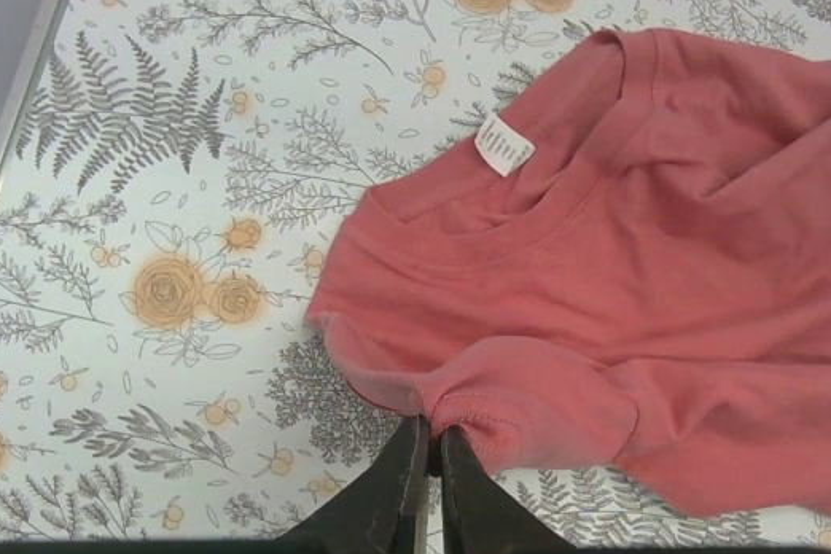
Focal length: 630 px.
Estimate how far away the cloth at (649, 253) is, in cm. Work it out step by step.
Real size ≈ 24.5 cm
Opposite edges: (629, 472), (671, 31)
Size in pixels = √((671 - 629)² + (472 - 31)²) = 443 px
Distance from the camera = focal length × real size / size in pixels = 630 × 24.5 / 443 = 34.8 cm
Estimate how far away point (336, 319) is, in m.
0.34
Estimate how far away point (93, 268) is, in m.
0.37
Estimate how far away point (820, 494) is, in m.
0.33
